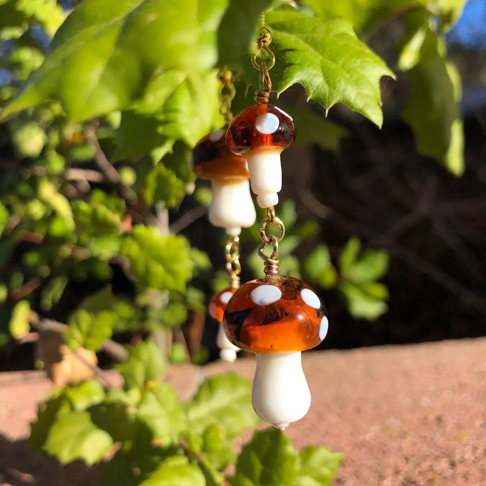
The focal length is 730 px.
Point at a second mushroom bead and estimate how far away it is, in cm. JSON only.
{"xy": [262, 146], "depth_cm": 10.4}
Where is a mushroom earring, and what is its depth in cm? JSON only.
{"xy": [275, 295], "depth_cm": 10.1}
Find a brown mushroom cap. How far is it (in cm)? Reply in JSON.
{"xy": [275, 316], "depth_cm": 10.0}
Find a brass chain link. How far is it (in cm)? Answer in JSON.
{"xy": [270, 241], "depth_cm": 11.2}
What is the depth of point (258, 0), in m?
0.095
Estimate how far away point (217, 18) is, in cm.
9.5
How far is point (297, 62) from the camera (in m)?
0.101
